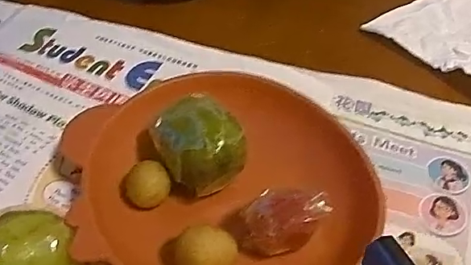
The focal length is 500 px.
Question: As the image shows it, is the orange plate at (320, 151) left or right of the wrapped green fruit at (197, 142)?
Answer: Right.

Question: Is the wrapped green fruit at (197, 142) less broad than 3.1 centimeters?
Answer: Nope.

